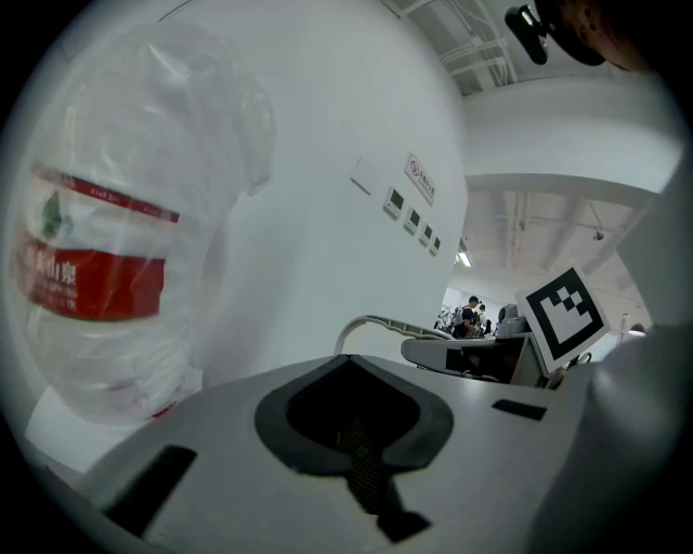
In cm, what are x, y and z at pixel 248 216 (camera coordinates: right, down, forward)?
(-19.6, -12.0, 28.9)

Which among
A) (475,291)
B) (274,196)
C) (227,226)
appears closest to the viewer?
(227,226)

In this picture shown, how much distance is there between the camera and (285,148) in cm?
29.6

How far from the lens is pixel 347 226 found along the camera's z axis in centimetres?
43.5

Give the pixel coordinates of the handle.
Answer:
[373,321]

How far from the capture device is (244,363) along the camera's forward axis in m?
0.321

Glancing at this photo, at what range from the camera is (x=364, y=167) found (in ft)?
1.402

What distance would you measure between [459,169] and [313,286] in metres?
1.222

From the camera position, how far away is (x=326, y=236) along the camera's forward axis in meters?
0.404

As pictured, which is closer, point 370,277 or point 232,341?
point 232,341

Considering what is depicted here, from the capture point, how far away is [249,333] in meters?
0.326

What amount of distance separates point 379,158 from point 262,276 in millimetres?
493

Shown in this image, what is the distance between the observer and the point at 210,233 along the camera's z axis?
154 mm

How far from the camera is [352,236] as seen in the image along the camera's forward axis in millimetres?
452

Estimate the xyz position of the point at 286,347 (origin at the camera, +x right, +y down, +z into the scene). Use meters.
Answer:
(-0.154, 0.186, 0.387)

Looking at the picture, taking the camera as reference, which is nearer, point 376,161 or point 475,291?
point 376,161

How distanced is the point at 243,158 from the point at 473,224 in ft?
14.173

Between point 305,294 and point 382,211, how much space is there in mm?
354
